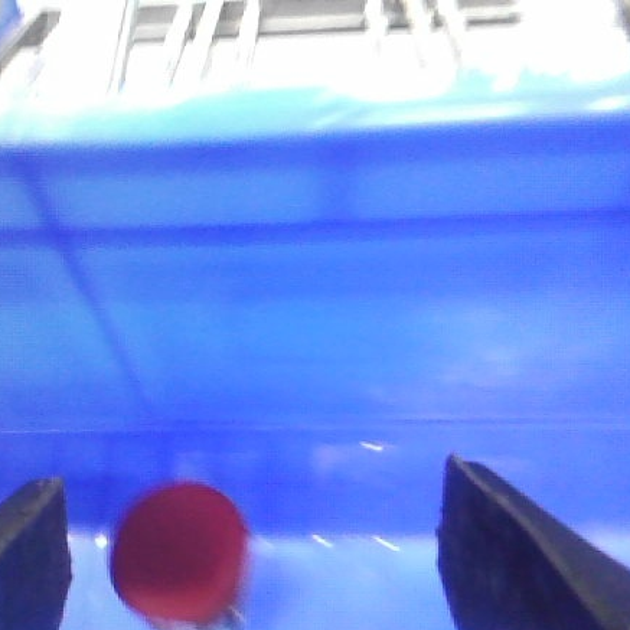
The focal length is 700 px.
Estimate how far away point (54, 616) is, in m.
0.11
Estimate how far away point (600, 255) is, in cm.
17.7
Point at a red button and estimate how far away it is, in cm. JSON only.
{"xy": [178, 558], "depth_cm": 19.0}
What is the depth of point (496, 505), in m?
0.10
